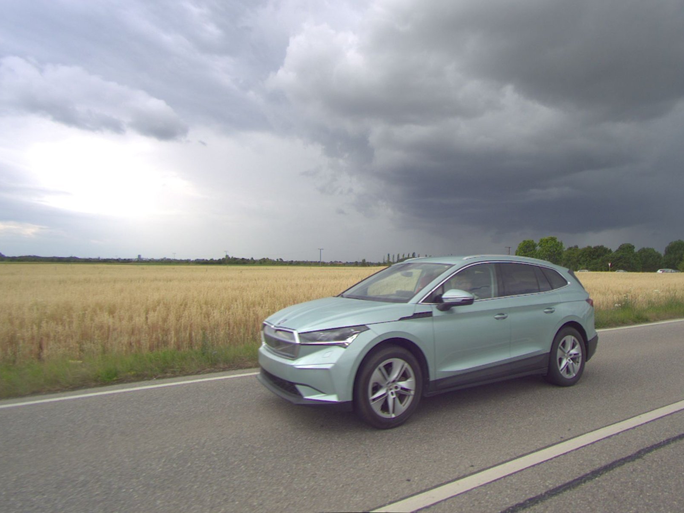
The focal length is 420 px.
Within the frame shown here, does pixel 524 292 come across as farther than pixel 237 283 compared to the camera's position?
No

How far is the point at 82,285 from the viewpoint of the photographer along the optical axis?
10.9m

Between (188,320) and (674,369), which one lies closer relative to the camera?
(674,369)

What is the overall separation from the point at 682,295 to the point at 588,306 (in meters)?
15.1

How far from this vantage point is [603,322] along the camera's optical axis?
5.66 metres

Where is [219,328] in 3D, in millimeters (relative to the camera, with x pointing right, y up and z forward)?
(-2311, -1307, 8159)

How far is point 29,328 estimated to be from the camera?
7.03 meters

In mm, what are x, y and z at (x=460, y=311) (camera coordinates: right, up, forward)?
(1265, -564, 4417)

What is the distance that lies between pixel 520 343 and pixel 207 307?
235 inches

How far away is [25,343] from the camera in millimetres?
6696

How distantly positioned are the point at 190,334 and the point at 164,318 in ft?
3.67

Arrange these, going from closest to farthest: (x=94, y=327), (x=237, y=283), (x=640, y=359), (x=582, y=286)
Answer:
(x=582, y=286), (x=640, y=359), (x=94, y=327), (x=237, y=283)

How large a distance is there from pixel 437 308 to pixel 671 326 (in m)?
9.46

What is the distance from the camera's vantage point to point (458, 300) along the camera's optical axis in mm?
4478

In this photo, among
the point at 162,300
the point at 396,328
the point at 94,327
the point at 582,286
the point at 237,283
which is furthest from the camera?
the point at 237,283

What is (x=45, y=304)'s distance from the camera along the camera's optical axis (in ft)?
25.5

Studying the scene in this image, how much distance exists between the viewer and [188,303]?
855 centimetres

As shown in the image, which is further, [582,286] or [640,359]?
[640,359]

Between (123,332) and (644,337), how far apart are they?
10068 mm

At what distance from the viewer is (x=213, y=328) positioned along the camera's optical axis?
7649 millimetres

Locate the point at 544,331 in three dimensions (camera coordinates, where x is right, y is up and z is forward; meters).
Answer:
(2.45, -0.87, 4.93)

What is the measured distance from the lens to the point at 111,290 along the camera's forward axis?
31.1 ft

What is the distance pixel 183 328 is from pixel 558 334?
6273 mm
